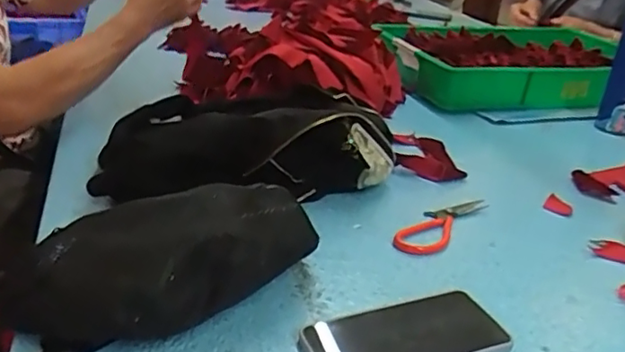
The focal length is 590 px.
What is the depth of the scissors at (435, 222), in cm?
67.6
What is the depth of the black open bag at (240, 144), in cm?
72.0
